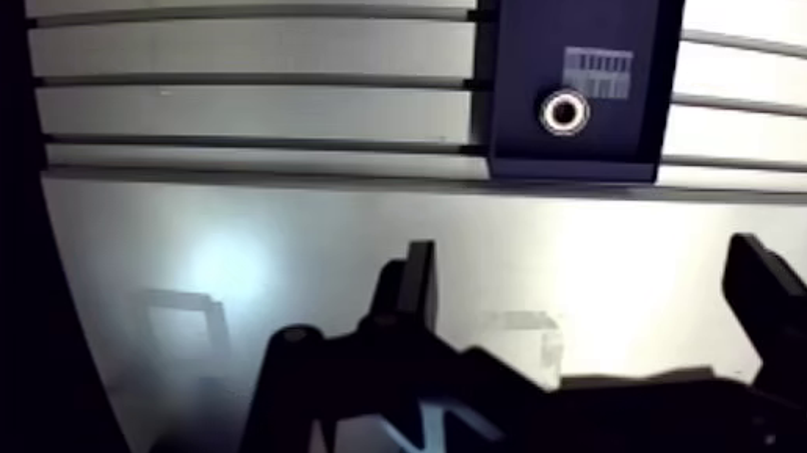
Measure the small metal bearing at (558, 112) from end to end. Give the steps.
True size ≈ 3.5 cm
Opposite edges: (541, 112), (589, 112)
Size in the image = 589 − 541 = 48 px
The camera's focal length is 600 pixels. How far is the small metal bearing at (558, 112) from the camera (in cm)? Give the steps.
Distance = focal length × true size / size in the image = 600 × 3.5 / 48 = 43.8 cm
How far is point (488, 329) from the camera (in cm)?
50.4
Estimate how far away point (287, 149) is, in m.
0.438
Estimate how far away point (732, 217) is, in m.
0.473
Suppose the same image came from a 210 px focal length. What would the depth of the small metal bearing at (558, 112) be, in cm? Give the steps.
Distance = focal length × true size / size in the image = 210 × 3.5 / 48 = 15.3 cm
